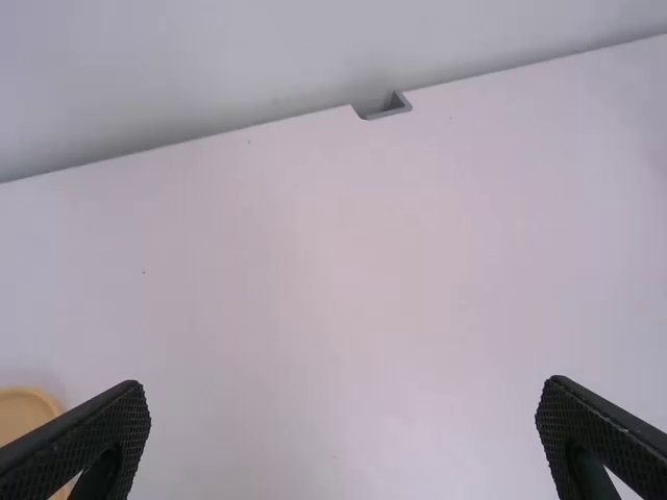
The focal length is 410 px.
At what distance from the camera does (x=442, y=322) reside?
32.6 centimetres

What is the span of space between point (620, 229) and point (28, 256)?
0.531 metres

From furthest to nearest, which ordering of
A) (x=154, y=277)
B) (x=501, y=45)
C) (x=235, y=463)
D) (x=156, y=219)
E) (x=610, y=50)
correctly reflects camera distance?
(x=610, y=50) > (x=501, y=45) > (x=156, y=219) > (x=154, y=277) > (x=235, y=463)

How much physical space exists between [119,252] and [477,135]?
0.378 meters

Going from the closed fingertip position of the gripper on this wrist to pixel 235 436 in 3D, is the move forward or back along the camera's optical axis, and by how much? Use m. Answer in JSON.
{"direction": "forward", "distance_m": 0.171}

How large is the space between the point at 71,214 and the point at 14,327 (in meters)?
0.103

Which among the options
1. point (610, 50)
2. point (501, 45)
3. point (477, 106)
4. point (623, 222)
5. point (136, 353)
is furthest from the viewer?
point (610, 50)

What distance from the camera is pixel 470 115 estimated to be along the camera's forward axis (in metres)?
0.471

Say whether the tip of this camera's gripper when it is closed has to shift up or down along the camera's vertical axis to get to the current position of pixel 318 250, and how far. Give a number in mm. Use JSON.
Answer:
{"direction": "up", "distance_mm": 37}

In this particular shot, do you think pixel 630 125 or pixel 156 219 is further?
pixel 630 125

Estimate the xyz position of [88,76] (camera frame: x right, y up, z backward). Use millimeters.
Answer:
(-215, 150, -340)

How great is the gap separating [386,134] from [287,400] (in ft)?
0.953

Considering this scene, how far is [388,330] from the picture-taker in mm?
317

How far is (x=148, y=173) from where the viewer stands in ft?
1.232

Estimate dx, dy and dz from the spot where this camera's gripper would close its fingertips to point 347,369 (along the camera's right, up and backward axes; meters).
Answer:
(0.003, -0.050, -0.203)

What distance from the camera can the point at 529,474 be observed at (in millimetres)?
273

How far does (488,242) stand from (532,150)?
0.149 metres

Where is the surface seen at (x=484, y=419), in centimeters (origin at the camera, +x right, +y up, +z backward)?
(10.1, -11.8, -28.9)

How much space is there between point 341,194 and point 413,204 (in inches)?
2.72

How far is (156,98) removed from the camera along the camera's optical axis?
38.0cm

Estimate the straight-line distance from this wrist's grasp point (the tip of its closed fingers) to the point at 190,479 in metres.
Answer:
0.211

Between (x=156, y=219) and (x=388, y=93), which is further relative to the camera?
(x=388, y=93)

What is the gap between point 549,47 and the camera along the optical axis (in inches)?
22.06

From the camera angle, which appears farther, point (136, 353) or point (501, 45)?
point (501, 45)

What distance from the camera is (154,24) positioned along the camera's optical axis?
0.331 metres

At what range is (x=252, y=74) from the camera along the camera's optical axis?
15.90 inches

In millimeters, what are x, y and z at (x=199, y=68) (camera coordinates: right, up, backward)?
(-133, 173, -376)
